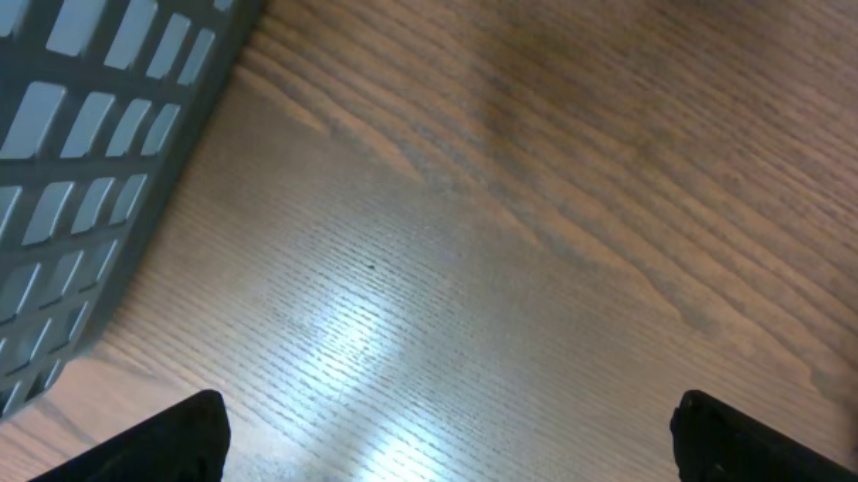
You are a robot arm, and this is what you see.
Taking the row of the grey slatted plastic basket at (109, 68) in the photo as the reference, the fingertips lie below it.
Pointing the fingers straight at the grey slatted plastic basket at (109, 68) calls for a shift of 0.113 m to the left and 0.061 m up.
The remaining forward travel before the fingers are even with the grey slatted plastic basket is 0.095 m.
